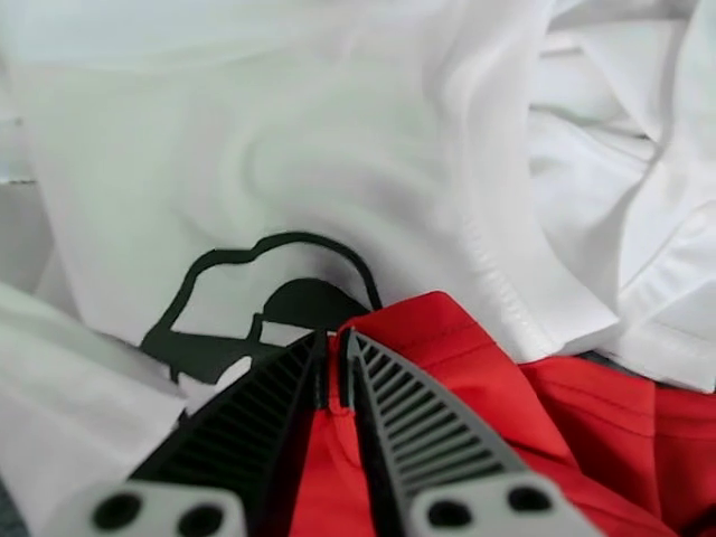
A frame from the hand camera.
Q1. depth from camera for point column 602, row 50
A rough figure will do.
A1. 149 millimetres.

Q2. depth from camera for point column 170, row 116
A rough figure will do.
A2. 132 millimetres.

Q3. depth from camera for point column 130, row 389
A rough figure will do.
A3. 146 millimetres.

Q4. depth from camera for point column 288, row 460
A rough figure will do.
A4. 106 millimetres.

Q5. depth from camera for point column 274, row 500
A rough figure will do.
A5. 94 millimetres.

